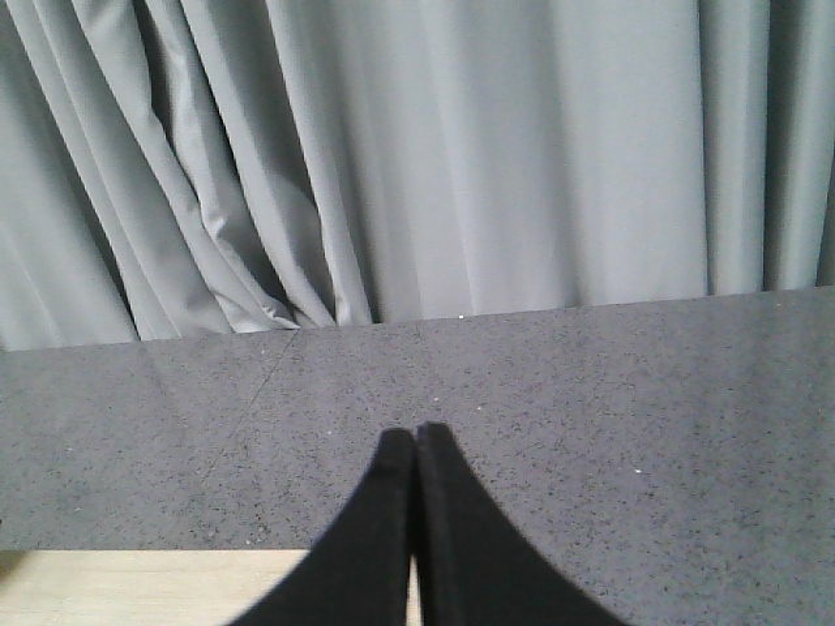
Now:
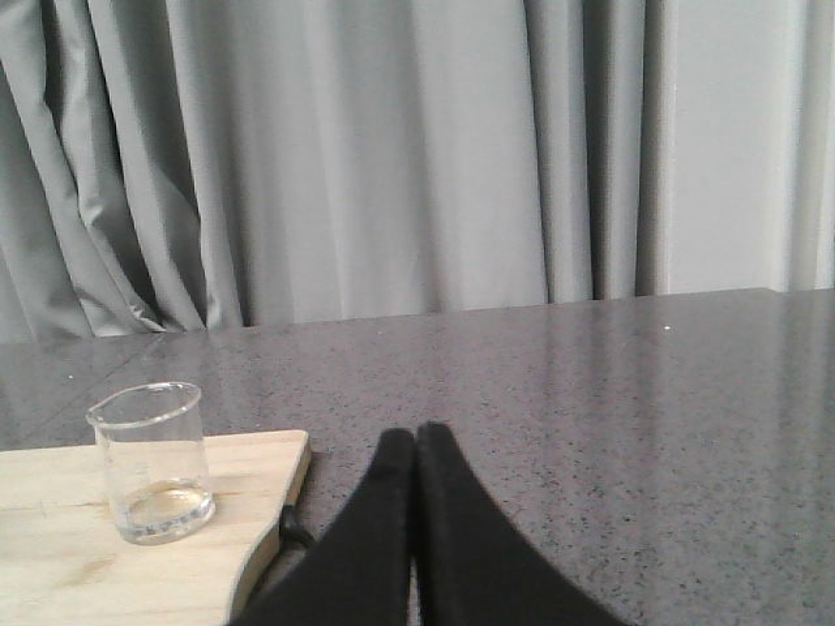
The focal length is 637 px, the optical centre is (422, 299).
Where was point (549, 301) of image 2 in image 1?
[710, 293]
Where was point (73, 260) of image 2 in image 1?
[204, 266]
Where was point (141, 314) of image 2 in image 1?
[274, 314]
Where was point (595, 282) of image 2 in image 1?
[767, 271]
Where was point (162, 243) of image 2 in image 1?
[286, 250]
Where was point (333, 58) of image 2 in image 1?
[455, 36]
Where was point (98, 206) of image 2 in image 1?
[221, 218]
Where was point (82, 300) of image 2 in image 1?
[218, 297]
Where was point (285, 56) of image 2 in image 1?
[398, 33]
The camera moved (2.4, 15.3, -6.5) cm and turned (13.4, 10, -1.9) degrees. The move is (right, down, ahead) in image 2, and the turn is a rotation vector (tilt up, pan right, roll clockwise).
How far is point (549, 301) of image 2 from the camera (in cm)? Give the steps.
Same point in image 1: (710, 293)
Lens distortion: small
Corrected for the turn = (710, 293) rotated by (-13.4, -10, 1.9) degrees = (588, 448)
Parallax in y = 448 - 301 = 147 px
Pixels from centre = 448 - 299 = 149 px
Depth = (focal length × move down - pixels from centre × move ahead) / parallax = (637 × 15.3 - 149 × (-6.5)) / 147 = (9746.1 - (-968.5)) / 147 = 10714.6 / 147 = 72.9 cm
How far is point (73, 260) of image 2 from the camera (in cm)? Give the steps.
Same point in image 1: (204, 266)
Lens distortion: small
Corrected for the turn = (204, 266) rotated by (-13.4, -10, 1.9) degrees = (64, 410)
Parallax in y = 410 - 260 = 150 px
Pixels from centre = 410 - 299 = 111 px
Depth = (focal length × move down - pixels from centre × move ahead) / parallax = (637 × 15.3 - 111 × (-6.5)) / 150 = (9746.1 - (-721.5)) / 150 = 10467.6 / 150 = 69.8 cm
